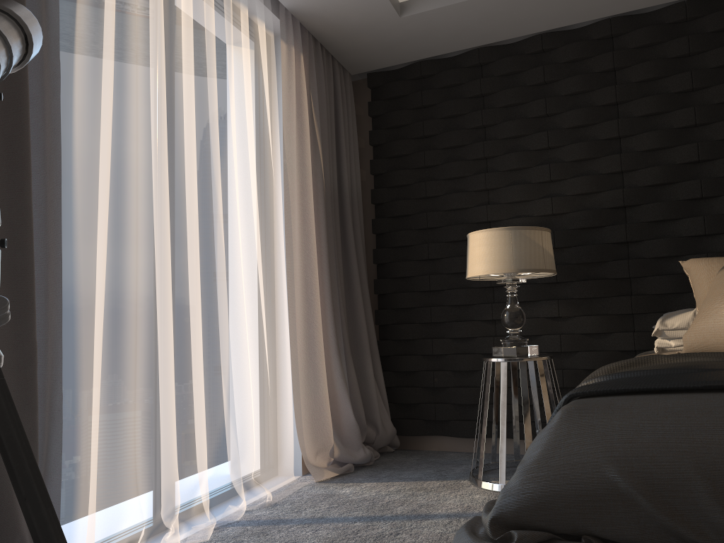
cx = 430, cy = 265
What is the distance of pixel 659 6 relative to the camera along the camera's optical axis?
140 inches

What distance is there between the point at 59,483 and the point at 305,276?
178 centimetres

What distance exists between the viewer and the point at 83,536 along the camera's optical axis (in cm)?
184

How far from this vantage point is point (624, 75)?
3.54 meters

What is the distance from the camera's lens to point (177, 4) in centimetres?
242

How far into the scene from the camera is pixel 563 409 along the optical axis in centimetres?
153

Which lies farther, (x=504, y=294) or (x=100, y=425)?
(x=504, y=294)

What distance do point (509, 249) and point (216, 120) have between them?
1436 millimetres

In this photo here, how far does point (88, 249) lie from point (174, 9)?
1065mm

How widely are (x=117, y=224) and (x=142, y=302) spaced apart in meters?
0.29

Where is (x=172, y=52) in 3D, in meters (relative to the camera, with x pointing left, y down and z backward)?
(0.99, -0.82, -2.40)

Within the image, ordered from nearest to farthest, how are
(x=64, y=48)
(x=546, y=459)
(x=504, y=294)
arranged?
(x=546, y=459) → (x=64, y=48) → (x=504, y=294)

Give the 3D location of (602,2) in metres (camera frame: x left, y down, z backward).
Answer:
(-0.94, -1.44, -3.41)

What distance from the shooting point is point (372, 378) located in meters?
3.71

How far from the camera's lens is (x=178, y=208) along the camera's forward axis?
7.80ft

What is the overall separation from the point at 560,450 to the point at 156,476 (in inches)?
58.9

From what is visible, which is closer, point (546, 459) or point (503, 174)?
point (546, 459)

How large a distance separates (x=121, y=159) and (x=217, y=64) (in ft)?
2.73

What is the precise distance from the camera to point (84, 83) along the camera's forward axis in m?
1.99

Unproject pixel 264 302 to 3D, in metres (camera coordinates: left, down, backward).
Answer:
(0.81, 0.18, -3.05)

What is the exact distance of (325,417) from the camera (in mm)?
3292

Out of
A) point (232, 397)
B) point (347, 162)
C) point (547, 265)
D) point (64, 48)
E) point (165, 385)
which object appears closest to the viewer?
point (64, 48)

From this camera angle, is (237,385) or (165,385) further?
(237,385)
